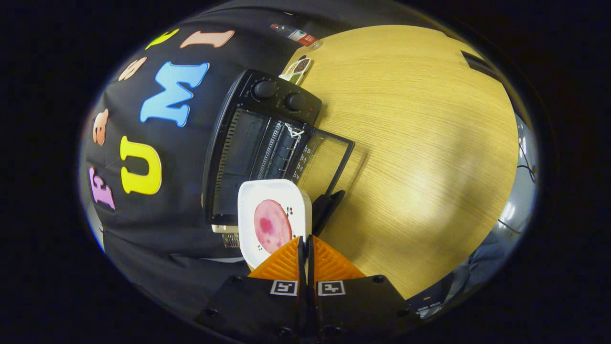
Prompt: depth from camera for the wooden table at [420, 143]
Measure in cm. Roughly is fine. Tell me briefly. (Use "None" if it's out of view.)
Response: The depth is 16 cm.

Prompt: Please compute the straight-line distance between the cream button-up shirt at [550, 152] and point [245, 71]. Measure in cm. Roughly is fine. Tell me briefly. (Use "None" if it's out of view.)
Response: None

